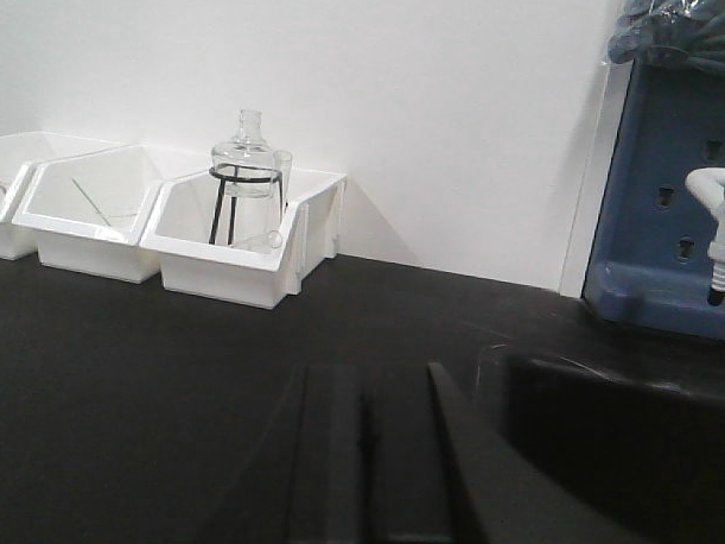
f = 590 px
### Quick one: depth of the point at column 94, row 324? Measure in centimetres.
roughly 56.5 cm

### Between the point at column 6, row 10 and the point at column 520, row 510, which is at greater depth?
the point at column 6, row 10

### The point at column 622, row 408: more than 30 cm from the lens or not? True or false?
true

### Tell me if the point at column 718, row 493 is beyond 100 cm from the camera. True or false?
false

